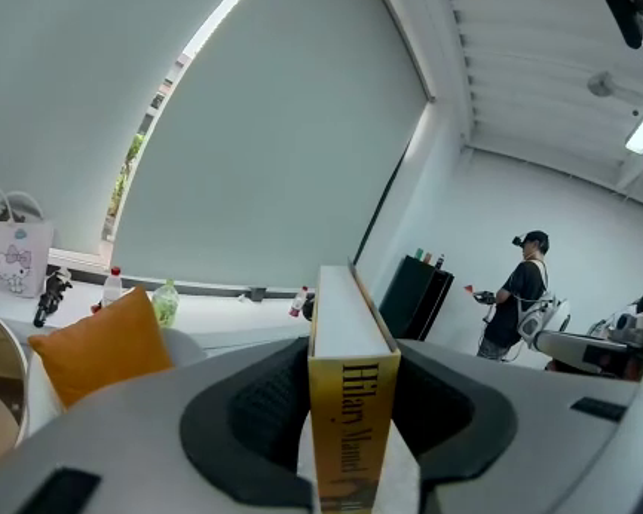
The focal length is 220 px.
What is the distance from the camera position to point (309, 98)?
962 mm

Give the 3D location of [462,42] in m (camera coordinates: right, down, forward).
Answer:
(1.134, -1.742, 1.125)

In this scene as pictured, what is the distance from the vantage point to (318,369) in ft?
0.321

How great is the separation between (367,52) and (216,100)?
99.4 cm

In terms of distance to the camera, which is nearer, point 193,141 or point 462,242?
point 193,141

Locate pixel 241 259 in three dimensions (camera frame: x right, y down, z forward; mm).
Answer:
(-412, 16, 1141)

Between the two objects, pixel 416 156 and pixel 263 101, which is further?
pixel 416 156

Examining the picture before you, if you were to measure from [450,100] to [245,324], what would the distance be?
8.049ft

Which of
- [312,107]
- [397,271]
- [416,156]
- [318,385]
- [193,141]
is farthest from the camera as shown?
[397,271]

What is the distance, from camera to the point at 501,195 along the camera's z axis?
78.21 inches

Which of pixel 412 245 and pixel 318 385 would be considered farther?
pixel 412 245

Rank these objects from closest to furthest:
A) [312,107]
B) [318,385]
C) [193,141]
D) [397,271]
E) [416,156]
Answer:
[318,385] → [193,141] → [312,107] → [416,156] → [397,271]

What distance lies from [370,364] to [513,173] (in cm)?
297.1

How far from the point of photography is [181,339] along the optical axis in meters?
0.747

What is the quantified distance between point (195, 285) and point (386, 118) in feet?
5.410

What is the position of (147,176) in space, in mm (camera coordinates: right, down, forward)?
(-639, -273, 684)

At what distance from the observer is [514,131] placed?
1714mm

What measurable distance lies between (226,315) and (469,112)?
283.0cm

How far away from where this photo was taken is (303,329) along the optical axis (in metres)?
1.386

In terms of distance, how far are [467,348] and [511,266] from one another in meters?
0.999

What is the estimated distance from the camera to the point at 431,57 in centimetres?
122.8

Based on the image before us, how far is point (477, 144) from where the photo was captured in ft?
6.797

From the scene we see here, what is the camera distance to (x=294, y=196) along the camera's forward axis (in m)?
1.200
